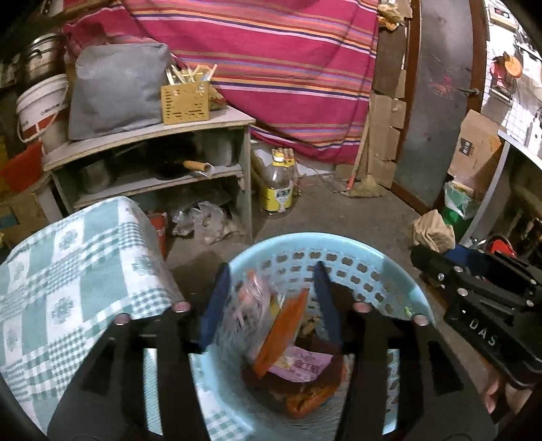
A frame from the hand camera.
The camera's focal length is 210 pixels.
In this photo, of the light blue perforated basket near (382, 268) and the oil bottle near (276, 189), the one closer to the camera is the light blue perforated basket.
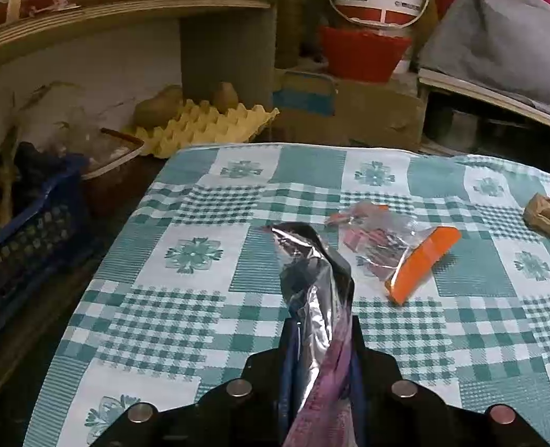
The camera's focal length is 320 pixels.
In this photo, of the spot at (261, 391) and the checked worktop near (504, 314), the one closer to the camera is the spot at (261, 391).
